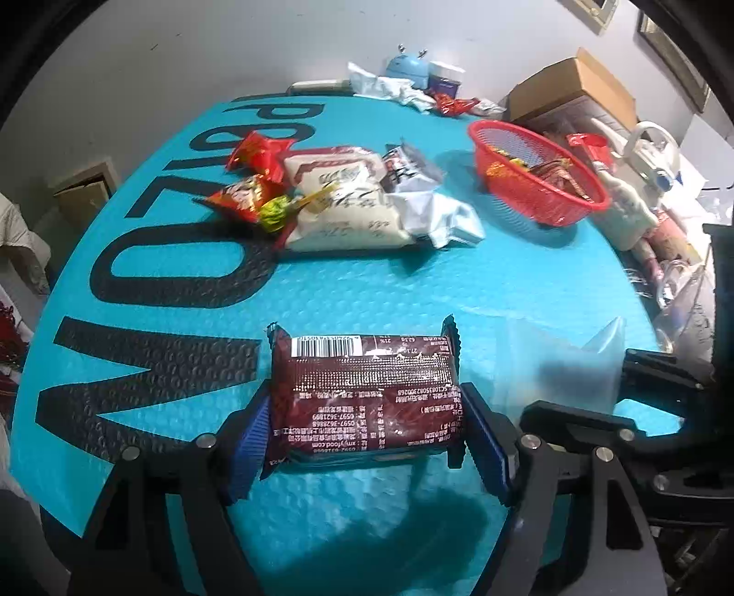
Measured from the camera, the farther of the dark red snack packet at (364, 394) and pixel (531, 127) is pixel (531, 127).
The actual distance between the big white bag at (344, 201) and the white wrapper at (440, 215) is close to 2.4 inches.
In camera coordinates, the big white bag at (344, 201) has a depth of 6.1 inches.
The teal mat at (367, 284) lies at roughly 7.0 inches from the camera.
Measured from the camera, the white wrapper at (440, 215) is 6.6 inches away.
The camera sees pixel (202, 209) at a depth of 8.0 inches.
